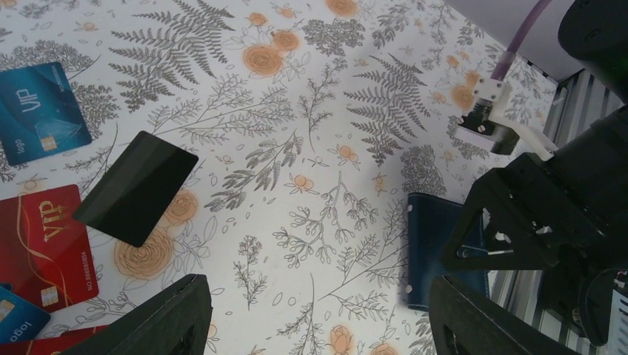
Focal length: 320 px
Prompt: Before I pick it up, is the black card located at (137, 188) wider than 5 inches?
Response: no

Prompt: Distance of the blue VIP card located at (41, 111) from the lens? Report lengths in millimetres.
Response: 251 millimetres

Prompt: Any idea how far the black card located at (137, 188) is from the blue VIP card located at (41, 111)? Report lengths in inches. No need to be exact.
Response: 4 inches

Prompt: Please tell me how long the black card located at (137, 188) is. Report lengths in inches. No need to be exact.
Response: 3 inches

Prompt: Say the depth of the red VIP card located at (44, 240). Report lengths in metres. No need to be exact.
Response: 0.22 metres

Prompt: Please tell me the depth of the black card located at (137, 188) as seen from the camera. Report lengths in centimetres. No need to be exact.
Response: 25 centimetres

